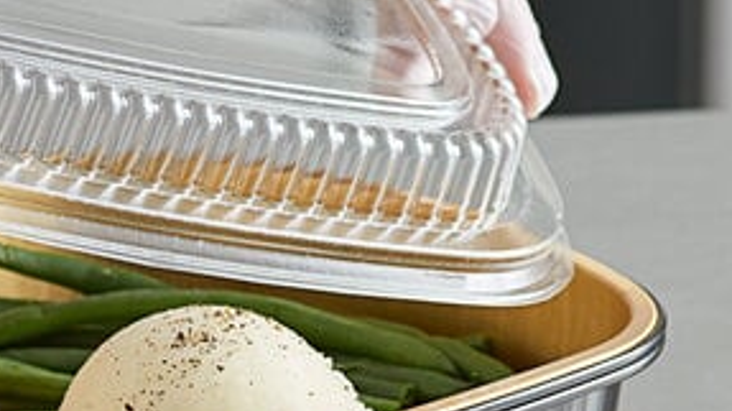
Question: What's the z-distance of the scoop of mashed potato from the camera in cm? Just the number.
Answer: 88.4

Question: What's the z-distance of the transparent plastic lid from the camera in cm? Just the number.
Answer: 86.6

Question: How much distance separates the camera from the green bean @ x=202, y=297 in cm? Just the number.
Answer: 97.2

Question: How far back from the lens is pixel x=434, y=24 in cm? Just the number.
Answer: 92.7

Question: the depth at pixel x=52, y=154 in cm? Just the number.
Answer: 84.1

